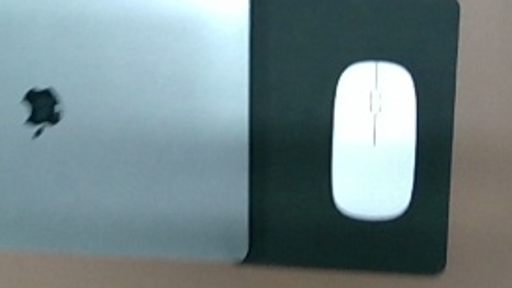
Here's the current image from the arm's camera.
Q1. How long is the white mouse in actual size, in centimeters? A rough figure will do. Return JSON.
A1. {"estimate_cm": 12}

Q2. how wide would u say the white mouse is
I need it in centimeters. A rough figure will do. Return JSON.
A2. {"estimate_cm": 6}

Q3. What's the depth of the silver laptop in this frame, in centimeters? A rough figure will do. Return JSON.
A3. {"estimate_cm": 54}

